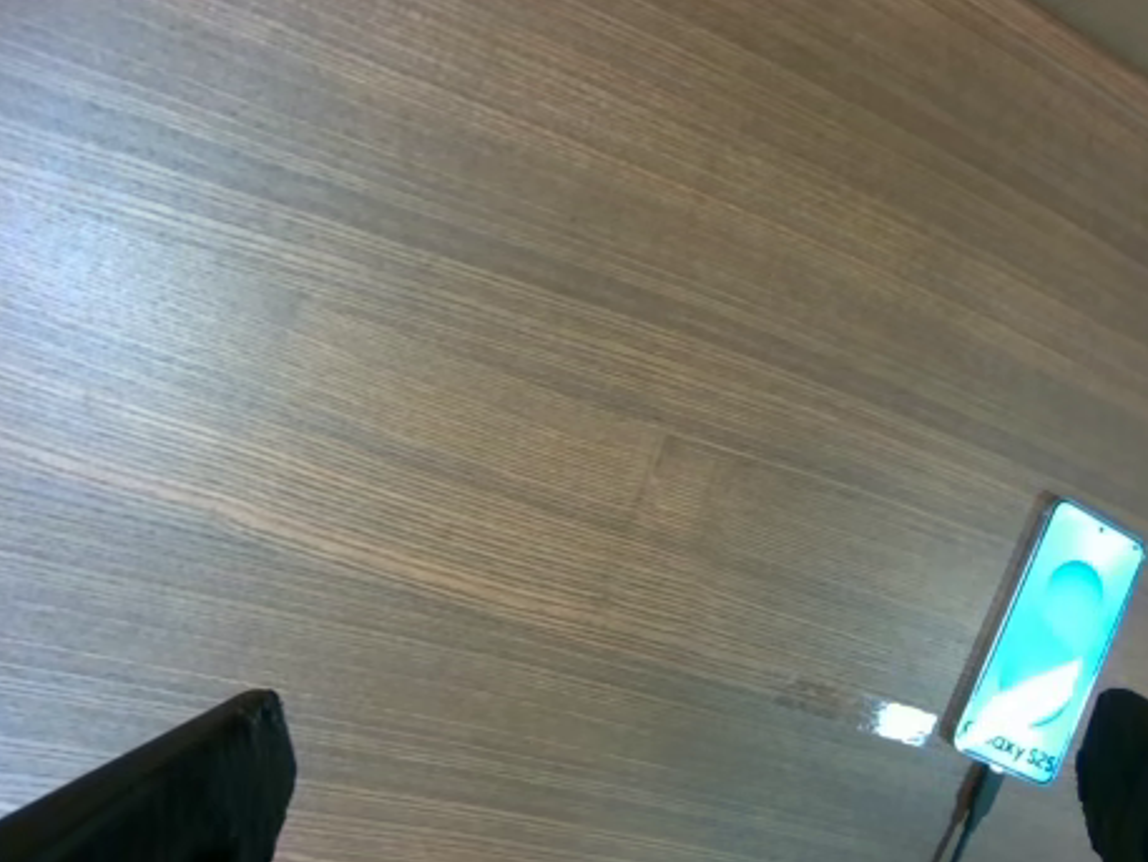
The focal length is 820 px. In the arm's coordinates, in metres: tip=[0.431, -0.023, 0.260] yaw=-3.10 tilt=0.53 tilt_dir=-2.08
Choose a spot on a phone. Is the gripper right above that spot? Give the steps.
Phone: pixel (1078, 579)
Where the gripper would land: (505, 516)
Error right in the image ≈ 0.306 m
Error up in the image ≈ -0.040 m
Image right, in the arm's axes = (cos(yaw), sin(yaw)) = (cos(-3.10), sin(-3.10)) = (-0.999, -0.042)
Image up, in the arm's axes = (-sin(yaw), cos(yaw)) = (0.042, -0.999)
Move = error right × image right + error up × image up = 0.306 × (-0.999, -0.042) + (-0.040) × (0.042, -0.999) = (-0.307, 0.027) m
New position = tip + move = (0.431, -0.023) + (-0.307, 0.027) = (0.124, 0.004) m
Distance to move = √((-0.307)² + 0.027²) = 0.308 m
Lined up (within 0.02 m)? 0.308 ≥ 0.02, so no
